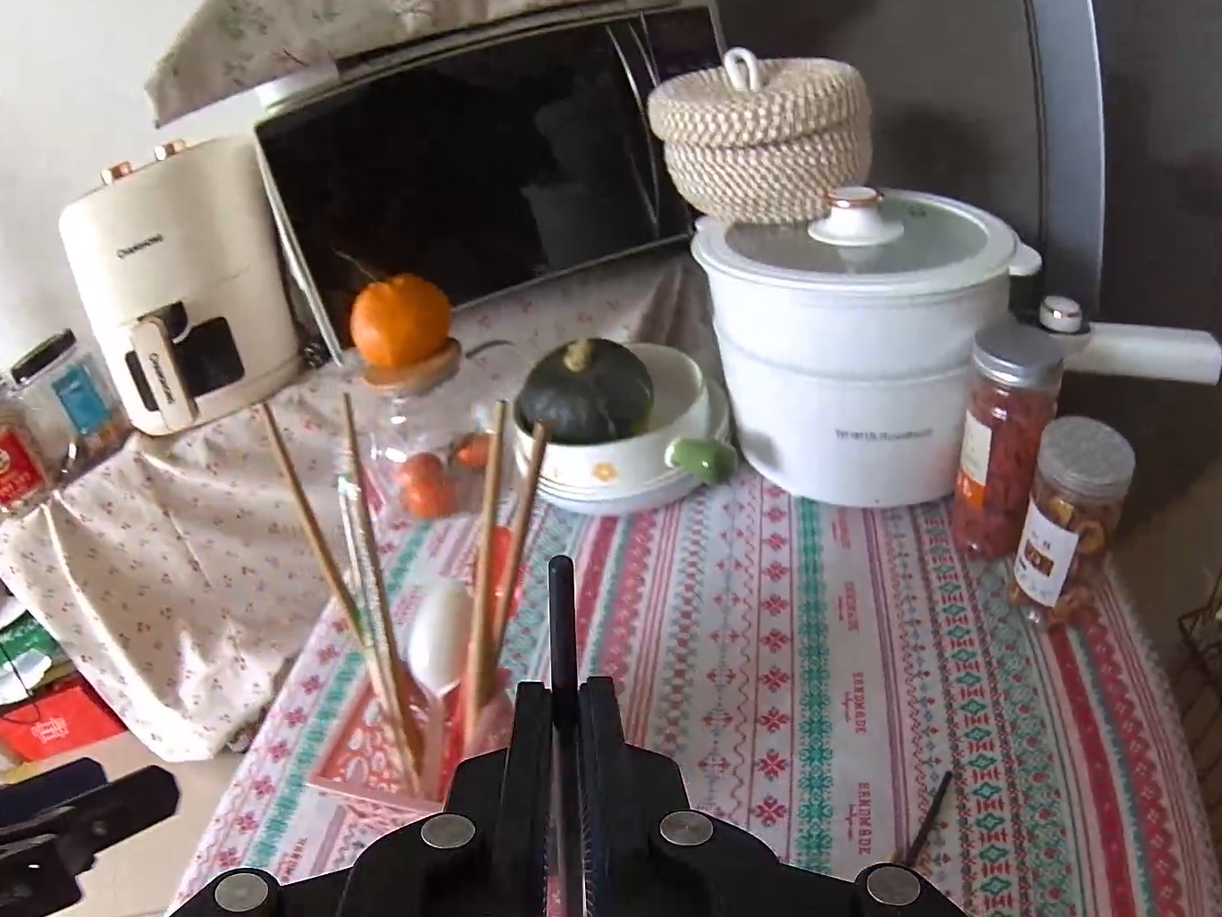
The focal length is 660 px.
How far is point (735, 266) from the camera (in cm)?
38.8
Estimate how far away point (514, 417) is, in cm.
51.9
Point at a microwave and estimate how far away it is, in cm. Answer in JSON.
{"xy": [483, 162], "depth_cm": 54.7}
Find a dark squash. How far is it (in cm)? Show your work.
Location: (593, 391)
Endpoints: (573, 342), (594, 444)
Size in pixels = sqrt((594 - 573)^2 + (444 - 342)^2) = 104 px
Physical size: about 8.0 cm
Depth = focal length * physical size / size in pixels = 660 * 8.0 / 104 = 50.8 cm
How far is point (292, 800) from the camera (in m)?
0.366
